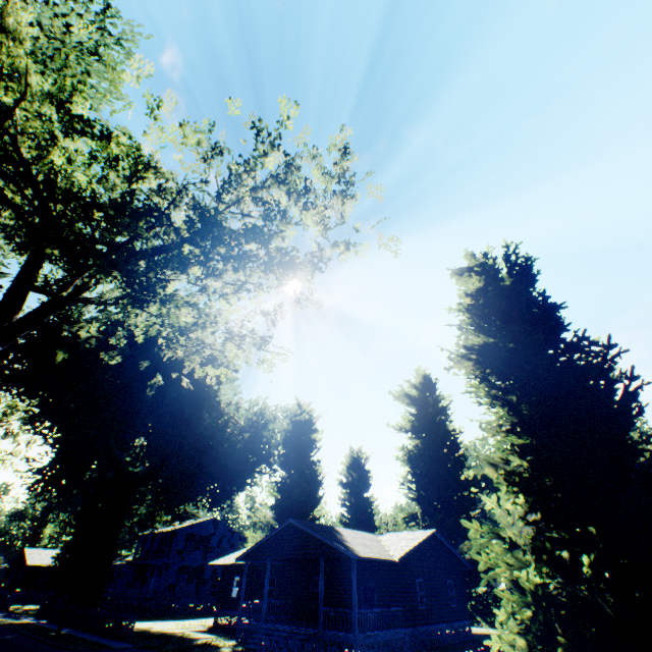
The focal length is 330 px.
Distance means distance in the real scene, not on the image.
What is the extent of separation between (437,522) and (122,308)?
3405cm

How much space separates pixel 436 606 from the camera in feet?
76.7

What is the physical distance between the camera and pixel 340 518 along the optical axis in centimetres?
3797

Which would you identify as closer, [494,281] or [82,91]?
[82,91]

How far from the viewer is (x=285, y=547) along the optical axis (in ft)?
74.4

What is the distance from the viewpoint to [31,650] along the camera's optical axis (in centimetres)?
1773

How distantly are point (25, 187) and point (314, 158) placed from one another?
9.21m

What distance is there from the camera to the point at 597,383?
10.6 m

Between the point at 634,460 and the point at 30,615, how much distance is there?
170 ft

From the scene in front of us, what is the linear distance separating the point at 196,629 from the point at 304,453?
1639cm

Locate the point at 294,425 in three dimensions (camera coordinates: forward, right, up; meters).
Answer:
(35.06, -3.34, -10.68)

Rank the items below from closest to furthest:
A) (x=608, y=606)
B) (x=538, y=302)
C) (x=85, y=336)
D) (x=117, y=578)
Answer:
(x=85, y=336) → (x=608, y=606) → (x=538, y=302) → (x=117, y=578)

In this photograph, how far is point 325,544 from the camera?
20797mm

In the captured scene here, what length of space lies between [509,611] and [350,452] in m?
36.4

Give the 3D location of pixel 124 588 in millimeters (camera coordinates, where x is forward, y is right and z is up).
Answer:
(43719, -26983, -35180)

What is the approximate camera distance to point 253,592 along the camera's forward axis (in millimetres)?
28688

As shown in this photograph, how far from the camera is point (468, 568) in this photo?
2859 centimetres

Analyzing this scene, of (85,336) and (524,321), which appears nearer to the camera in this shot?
(85,336)

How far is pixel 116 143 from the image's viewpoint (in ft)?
28.6

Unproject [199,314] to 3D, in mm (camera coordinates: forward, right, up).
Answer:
(7188, -2796, 258)

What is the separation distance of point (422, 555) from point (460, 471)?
13282 mm

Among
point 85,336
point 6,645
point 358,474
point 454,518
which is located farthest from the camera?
point 358,474
